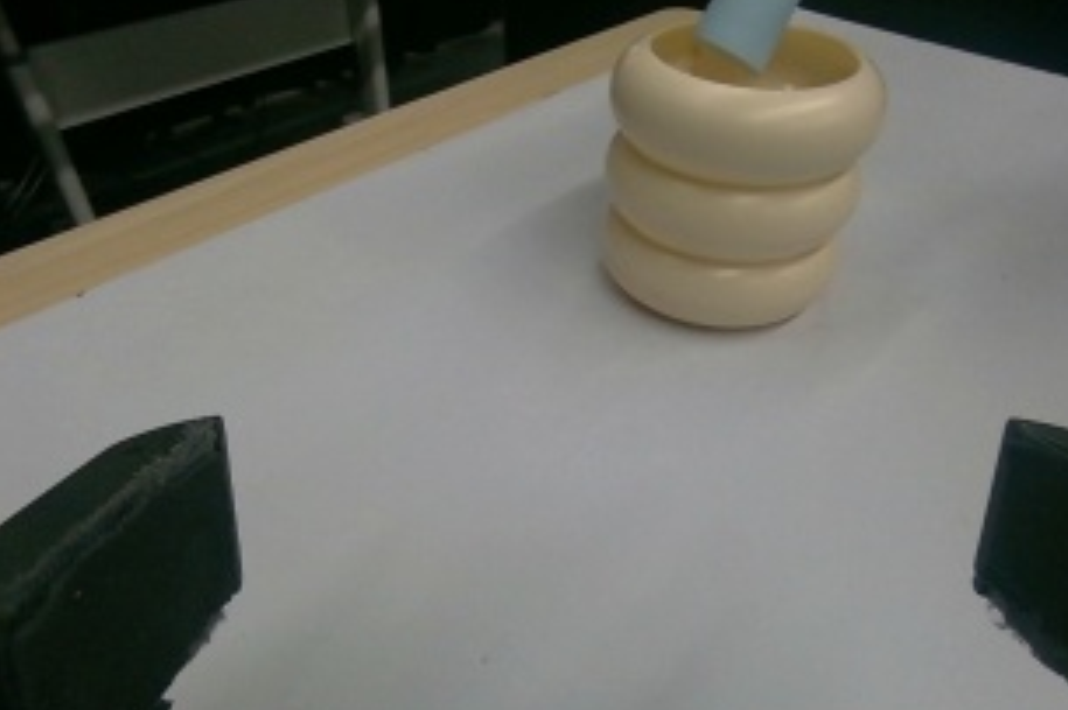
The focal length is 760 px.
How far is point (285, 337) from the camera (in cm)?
31.3
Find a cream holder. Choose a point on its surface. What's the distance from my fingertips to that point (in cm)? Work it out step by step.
Where the fingertips would meet: at (604, 445), depth ≈ 11.4 cm
Cream holder: at (737, 148), depth ≈ 26.2 cm
Ahead = object depth − fingertip depth = 26.2 − 11.4 = 14.8 cm
Right of the fingertips ≈ 5.9 cm
Down from the fingertips ≈ -9.3 cm
Distance = √(ahead² + right² + down²) = √(14.8² + 5.9² + (-9.3)²) = 18.4 cm
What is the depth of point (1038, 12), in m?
0.576
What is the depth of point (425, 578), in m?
0.232
